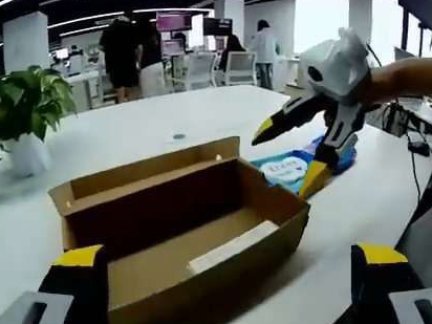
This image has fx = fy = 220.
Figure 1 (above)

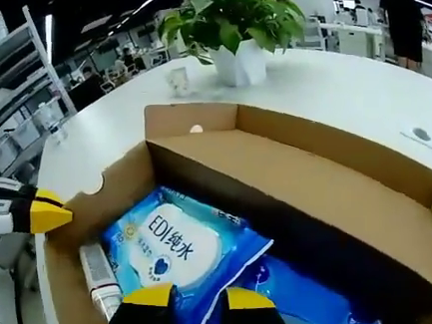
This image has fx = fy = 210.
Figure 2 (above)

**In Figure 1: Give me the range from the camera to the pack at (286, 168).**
437 mm

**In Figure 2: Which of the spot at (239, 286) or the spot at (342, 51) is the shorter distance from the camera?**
the spot at (239, 286)

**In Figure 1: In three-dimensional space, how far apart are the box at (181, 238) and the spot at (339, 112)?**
285 mm

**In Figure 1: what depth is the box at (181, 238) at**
328 mm

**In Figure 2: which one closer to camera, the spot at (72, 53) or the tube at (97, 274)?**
the tube at (97, 274)

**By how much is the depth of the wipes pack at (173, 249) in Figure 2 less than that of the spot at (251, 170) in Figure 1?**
187 mm

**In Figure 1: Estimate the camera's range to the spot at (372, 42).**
3466 mm

